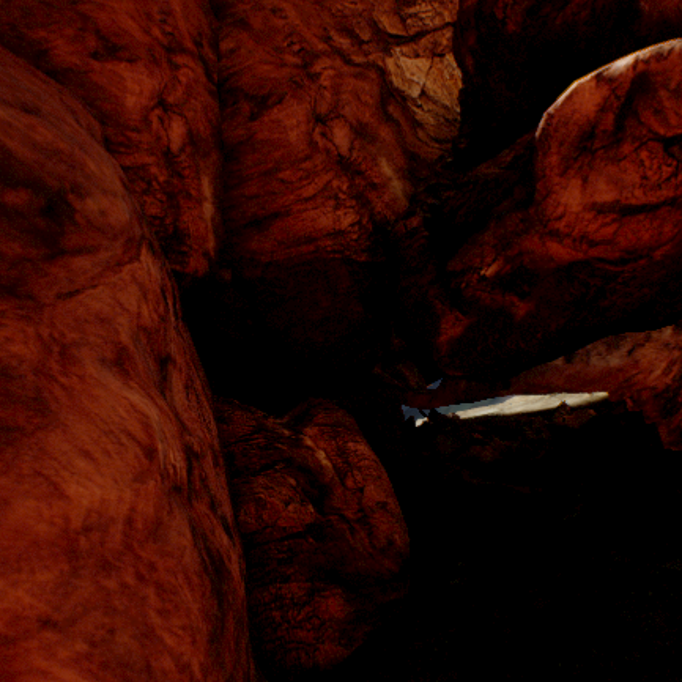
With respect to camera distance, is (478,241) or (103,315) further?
(478,241)

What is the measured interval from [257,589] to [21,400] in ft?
25.1

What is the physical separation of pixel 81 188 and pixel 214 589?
8205 millimetres

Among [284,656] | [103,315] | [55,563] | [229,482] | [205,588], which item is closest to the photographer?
[55,563]

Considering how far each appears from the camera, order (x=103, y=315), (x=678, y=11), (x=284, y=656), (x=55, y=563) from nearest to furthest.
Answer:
(x=55, y=563)
(x=103, y=315)
(x=678, y=11)
(x=284, y=656)

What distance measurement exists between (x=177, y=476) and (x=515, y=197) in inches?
367

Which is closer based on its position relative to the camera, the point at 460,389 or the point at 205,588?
the point at 205,588

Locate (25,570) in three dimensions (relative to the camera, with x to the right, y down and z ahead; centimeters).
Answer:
(-414, 301, 595)

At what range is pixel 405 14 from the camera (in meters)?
19.1

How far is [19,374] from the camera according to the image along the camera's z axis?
23.7 ft

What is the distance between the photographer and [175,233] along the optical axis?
15.3 metres

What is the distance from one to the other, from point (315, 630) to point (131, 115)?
14.4 metres

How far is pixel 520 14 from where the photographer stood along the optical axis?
45.6 ft

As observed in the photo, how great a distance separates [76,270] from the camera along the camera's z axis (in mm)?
9254

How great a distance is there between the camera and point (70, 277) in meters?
9.09

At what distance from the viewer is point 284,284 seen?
17.4 meters

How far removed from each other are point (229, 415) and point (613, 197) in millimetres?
10884

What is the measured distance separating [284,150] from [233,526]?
11292 millimetres

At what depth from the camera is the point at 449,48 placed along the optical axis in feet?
65.3

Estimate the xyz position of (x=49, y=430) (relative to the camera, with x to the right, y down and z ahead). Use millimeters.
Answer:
(-4280, 1324, 6934)

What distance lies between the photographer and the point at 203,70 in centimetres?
1571

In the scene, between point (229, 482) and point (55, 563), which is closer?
point (55, 563)

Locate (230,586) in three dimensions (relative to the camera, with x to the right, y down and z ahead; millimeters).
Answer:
(-2219, 4935, 9385)
